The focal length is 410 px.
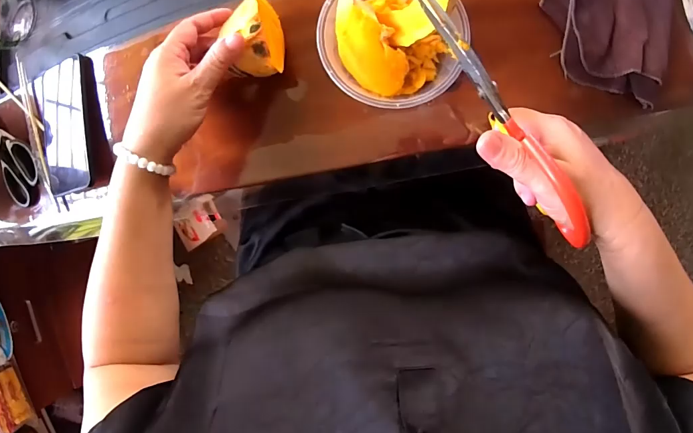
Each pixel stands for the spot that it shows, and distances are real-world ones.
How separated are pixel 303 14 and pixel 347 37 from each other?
75mm

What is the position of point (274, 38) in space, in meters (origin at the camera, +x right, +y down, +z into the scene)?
(-0.062, -0.153, 0.329)

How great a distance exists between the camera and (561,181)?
0.22 meters

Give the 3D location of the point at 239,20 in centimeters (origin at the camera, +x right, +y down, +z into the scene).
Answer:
(-8.8, -16.2, 30.7)

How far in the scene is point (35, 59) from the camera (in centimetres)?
40.7

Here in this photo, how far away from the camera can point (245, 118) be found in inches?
16.72

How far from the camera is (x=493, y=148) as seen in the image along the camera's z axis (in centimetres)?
23.8

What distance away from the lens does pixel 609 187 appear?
0.738 ft

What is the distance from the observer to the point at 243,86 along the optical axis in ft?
1.35

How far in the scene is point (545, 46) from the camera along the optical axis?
1.042 feet

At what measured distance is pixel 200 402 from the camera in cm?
21.5

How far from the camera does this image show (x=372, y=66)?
313mm

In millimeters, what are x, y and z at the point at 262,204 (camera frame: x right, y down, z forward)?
(-112, -15, 543)
